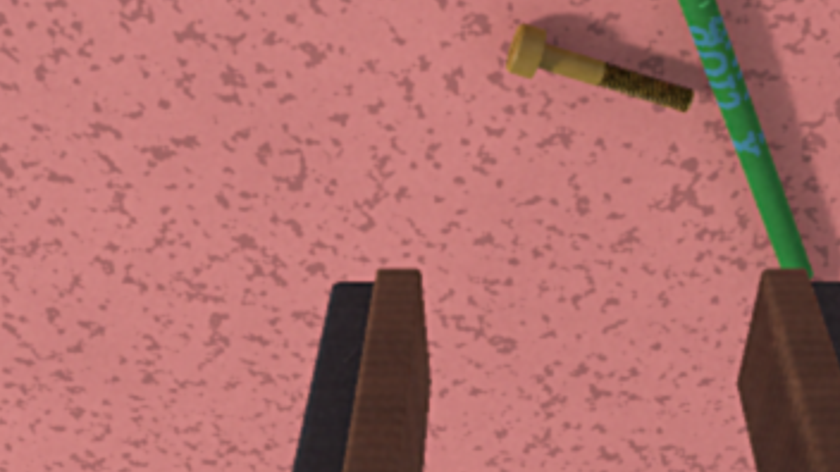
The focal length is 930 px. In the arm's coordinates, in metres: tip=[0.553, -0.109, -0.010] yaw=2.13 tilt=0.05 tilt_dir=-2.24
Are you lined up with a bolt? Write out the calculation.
Bolt: at (590, 70)
Where the gripper would land: (569, 36)
Offset right in the image ≈ 0.005 m
Offset up in the image ≈ -0.004 m
Image right, in the arm's axes = (cos(yaw), sin(yaw)) = (cos(2.13), sin(2.13)) = (-0.531, 0.848)
Image up, in the arm's axes = (-sin(yaw), cos(yaw)) = (-0.848, -0.531)
Move = offset right × image right + offset up × image up = 0.005 × (-0.531, 0.848) + (-0.004) × (-0.848, -0.531) = (0.001, 0.006) m
Target = tip + move = (0.553, -0.109) + (0.001, 0.006) = (0.554, -0.103) m
Distance to move = √(0.001² + 0.006²) = 0.006 m
Lined up (within 0.02 m)? 0.006 < 0.02, so yes
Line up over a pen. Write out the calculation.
Pen: at (731, 94)
Where the gripper would land: (569, 36)
Offset right in the image ≈ 0.036 m
Offset up in the image ≈ -0.011 m
Image right, in the arm's axes = (cos(yaw), sin(yaw)) = (cos(2.13), sin(2.13)) = (-0.531, 0.848)
Image up, in the arm's axes = (-sin(yaw), cos(yaw)) = (-0.848, -0.531)
Move = offset right × image right + offset up × image up = 0.036 × (-0.531, 0.848) + (-0.011) × (-0.848, -0.531) = (-0.010, 0.036) m
Target = tip + move = (0.553, -0.109) + (-0.010, 0.036) = (0.543, -0.073) m
Distance to move = √((-0.010)² + 0.036²) = 0.037 m
Already lined up (within 0.02 m)? 0.037 ≥ 0.02, so no
